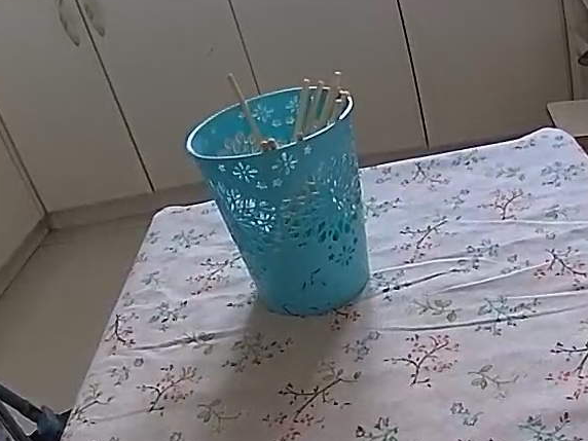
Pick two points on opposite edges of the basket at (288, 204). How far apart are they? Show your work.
Real size ≈ 19.5 cm
Opposite edges: (266, 93), (288, 313)
Size in the image = √((288 − 266)² + (313 − 93)²) = 221 px
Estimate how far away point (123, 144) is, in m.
1.661
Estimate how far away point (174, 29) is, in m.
1.424
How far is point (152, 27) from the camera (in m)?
1.428
